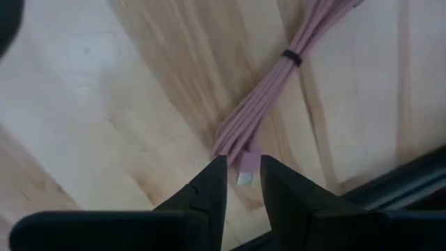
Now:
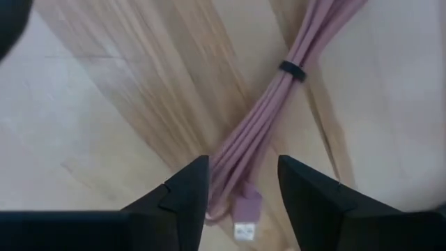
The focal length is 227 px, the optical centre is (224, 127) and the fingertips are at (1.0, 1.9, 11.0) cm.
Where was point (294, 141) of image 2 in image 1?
[286, 112]
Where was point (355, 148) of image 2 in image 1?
[331, 122]
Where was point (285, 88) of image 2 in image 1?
[286, 72]
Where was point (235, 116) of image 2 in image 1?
[244, 87]
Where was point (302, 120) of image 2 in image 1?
[294, 96]
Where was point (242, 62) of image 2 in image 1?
[253, 47]
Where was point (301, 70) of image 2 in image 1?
[299, 58]
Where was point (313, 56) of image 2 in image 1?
[309, 47]
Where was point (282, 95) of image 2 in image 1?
[283, 77]
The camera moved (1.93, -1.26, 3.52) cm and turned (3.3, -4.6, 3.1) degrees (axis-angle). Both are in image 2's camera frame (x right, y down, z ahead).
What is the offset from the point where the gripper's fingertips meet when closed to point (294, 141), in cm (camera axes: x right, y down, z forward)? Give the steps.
Same point in image 1: (286, 112)
Lens distortion: small
Corrected for the turn = (286, 112) rotated by (-3.3, 4.6, -3.1) degrees = (305, 121)
Shift in y = 121 - 141 = -20 px
Pixels from centre = 121 - 127 = -6 px
Depth = (focal length * move down - pixels from centre * move ahead) / shift = (227 * (-1.26) - (-6) * 3.52) / (-20) = (-286.02 - (-21.12)) / (-20) = -264.9 / (-20) = 13.2 cm
Right of the camera = (x - centre x) * depth / focal length = (294 - 224) * 13.2 / 227 = 4.1 cm
Down from the camera = (y - centre y) * depth / focal length = (141 - 127) * 13.2 / 227 = 0.8 cm
Offset = (right, down, depth) - fingertips = (4.1, 0.8, 13.2) - (1.0, 1.9, 11.0) = (3.1, -1.1, 2.2) cm
Would closing now pinch that exact spot? no
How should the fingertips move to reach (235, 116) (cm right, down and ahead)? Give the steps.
Same point in image 1: (244, 87)
Lens distortion: small
Corrected for the turn = (244, 87) rotated by (-3.3, 4.6, -3.1) degrees = (260, 99)
Shift in x = 260 - 235 = 25 px
Pixels from centre = 260 - 224 = 36 px
Depth = (focal length * move right - pixels from centre * move ahead) / shift = (227 * 1.93 - 36 * 3.52) / 25 = (438.11 - 126.72) / 25 = 311.39 / 25 = 12.5 cm
Right of the camera = (x - centre x) * depth / focal length = (235 - 224) * 12.5 / 227 = 0.6 cm
Down from the camera = (y - centre y) * depth / focal length = (116 - 127) * 12.5 / 227 = -0.6 cm
Offset = (right, down, depth) - fingertips = (0.6, -0.6, 12.5) - (1.0, 1.9, 11.0) = (-0.4, -2.5, 1.5) cm
Would closing now pinch that exact spot? no
